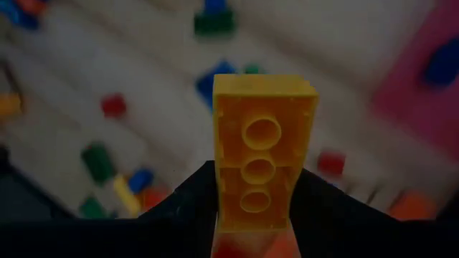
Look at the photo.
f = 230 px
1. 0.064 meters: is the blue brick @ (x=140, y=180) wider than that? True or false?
false
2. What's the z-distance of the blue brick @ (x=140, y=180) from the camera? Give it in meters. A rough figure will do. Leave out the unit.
0.38
